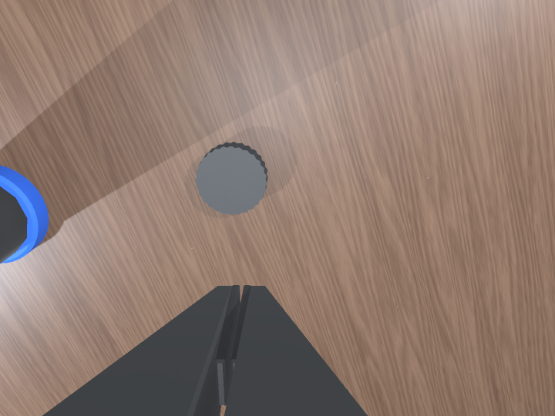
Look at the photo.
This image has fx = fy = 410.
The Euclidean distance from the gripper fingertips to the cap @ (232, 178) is 24.1 cm.
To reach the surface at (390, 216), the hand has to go right.
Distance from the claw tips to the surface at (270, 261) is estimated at 28.2 cm.
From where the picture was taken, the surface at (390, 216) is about 36.8 cm away.
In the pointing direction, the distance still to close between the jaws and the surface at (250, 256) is 25.9 cm.
